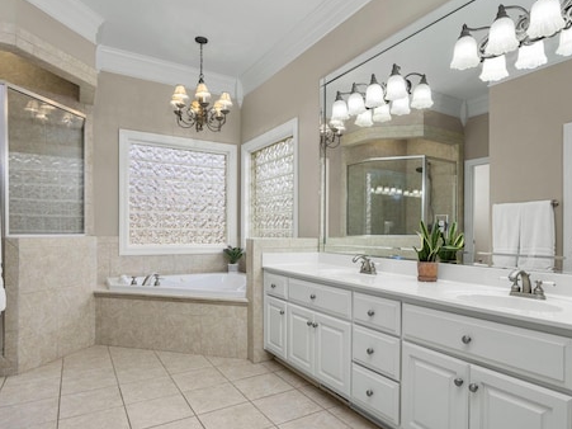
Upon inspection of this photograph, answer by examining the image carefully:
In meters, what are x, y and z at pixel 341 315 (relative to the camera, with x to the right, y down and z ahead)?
(0.32, 0.58, 2.08)

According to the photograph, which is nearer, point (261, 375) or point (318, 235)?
point (261, 375)

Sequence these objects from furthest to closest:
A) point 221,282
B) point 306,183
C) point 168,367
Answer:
1. point 221,282
2. point 306,183
3. point 168,367

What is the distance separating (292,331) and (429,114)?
1687mm

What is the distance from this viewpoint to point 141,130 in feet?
13.7

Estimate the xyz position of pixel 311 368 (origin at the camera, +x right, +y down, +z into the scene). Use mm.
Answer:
(166, 992, 2318)

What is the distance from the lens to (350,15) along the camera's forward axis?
2979mm

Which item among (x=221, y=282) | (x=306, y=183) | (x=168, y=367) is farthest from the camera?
(x=221, y=282)

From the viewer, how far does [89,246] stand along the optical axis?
11.6 feet

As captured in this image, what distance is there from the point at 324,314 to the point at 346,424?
0.61m

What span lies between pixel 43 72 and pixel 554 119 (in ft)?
13.4

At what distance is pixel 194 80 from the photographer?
4.45 meters

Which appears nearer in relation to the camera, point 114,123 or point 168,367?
point 168,367

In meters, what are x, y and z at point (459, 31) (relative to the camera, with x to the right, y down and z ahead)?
(0.99, -1.03, 2.10)

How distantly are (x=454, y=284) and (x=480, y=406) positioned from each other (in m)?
0.72

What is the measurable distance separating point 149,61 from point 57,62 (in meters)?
1.13

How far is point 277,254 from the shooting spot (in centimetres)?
301

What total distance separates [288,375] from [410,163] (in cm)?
173

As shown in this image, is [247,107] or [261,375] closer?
[261,375]

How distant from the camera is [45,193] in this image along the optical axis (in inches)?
131

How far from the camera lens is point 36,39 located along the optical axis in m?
2.95

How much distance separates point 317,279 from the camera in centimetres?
227

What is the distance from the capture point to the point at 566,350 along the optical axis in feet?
3.58
